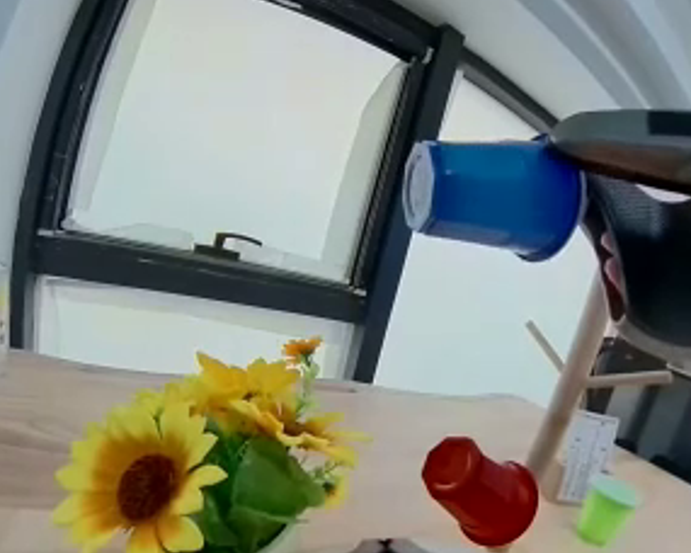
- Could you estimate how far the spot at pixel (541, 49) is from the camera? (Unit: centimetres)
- 97.0cm.
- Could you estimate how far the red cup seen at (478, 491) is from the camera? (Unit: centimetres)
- 20.4cm.
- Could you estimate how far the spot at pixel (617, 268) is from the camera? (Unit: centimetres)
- 16.1cm.
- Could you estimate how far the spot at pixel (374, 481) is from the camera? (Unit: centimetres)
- 41.1cm.
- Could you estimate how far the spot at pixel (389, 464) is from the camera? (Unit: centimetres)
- 46.4cm.
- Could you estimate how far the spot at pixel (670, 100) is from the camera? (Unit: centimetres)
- 113.8cm.
